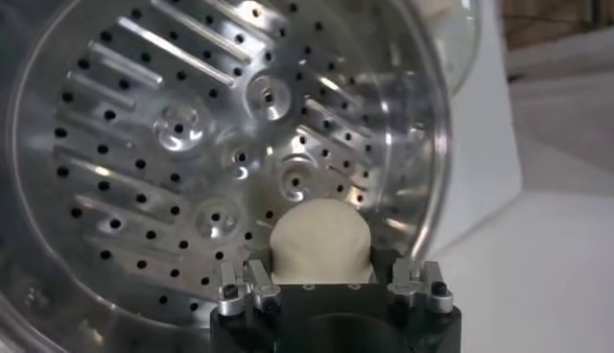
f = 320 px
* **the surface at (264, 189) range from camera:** 257 millimeters
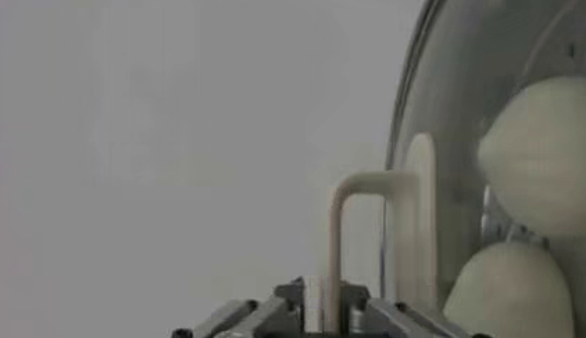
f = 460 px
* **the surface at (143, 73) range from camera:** 514 millimeters
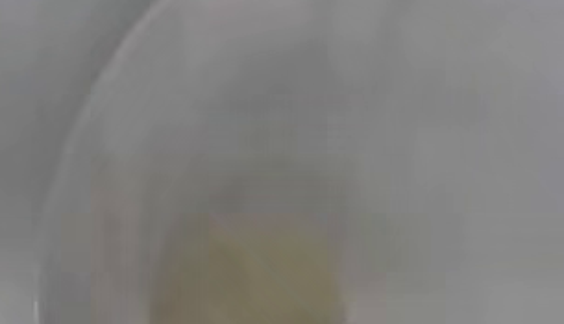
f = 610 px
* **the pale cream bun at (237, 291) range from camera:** 247 millimeters
